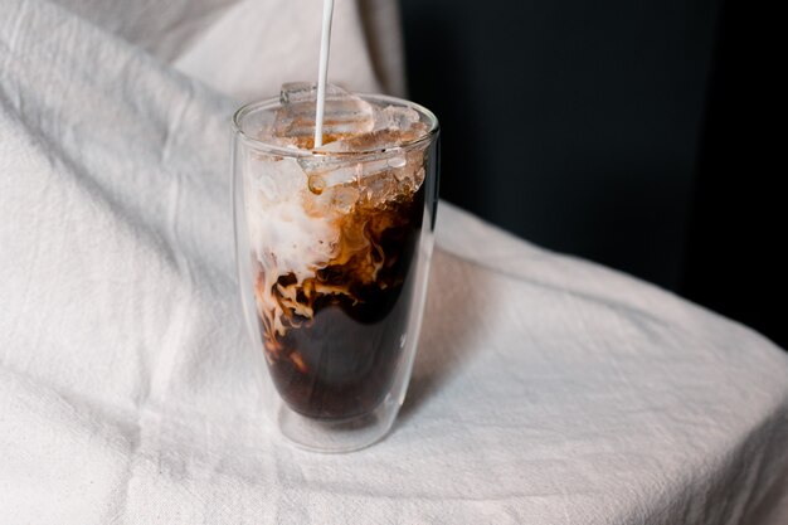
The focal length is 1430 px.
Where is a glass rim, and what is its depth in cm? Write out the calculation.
Location: (340, 154)
Opposite edges: (234, 131), (438, 129)
Apparent size = sqrt((438 - 234)**2 + (131 - 129)**2) = 204 px
Real size ~ 8.4 cm
Distance = focal length * real size / apparent size = 1430 * 8.4 / 204 = 58.9 cm
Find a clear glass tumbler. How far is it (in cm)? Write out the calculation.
Location: (335, 271)
Opposite edges: (332, 450), (360, 97)
Apparent size = sqrt((360 - 332)**2 + (450 - 97)**2) = 354 px
Real size ~ 14.9 cm
Distance = focal length * real size / apparent size = 1430 * 14.9 / 354 = 60.2 cm
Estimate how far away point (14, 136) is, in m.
0.649
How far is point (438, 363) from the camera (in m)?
0.703
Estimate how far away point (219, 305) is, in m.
0.683
